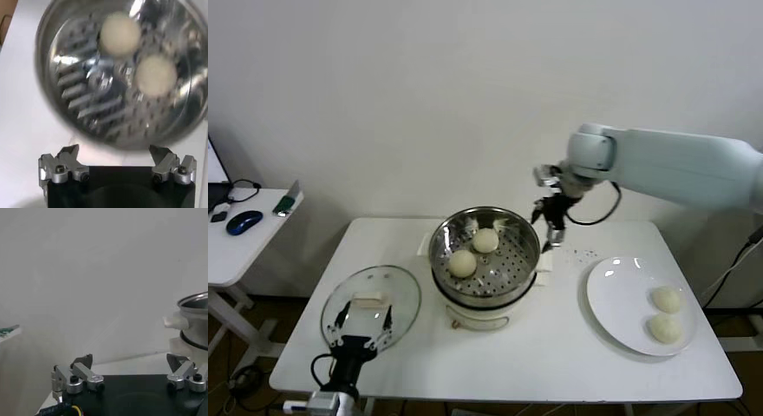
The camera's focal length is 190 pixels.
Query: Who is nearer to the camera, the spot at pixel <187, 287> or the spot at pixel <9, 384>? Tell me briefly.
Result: The spot at pixel <187, 287> is closer to the camera.
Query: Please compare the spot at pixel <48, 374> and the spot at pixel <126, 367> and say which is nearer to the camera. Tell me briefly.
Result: I'd say the spot at pixel <126, 367>.
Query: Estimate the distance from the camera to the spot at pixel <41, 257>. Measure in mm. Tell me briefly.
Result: I'd estimate 688 millimeters.
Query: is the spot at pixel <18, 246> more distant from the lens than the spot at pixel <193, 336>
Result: Yes.
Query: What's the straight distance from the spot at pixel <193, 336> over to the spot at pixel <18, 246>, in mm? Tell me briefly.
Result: They're about 656 millimeters apart.
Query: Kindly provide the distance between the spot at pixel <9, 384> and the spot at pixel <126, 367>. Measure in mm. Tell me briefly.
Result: Estimated: 494 millimeters.
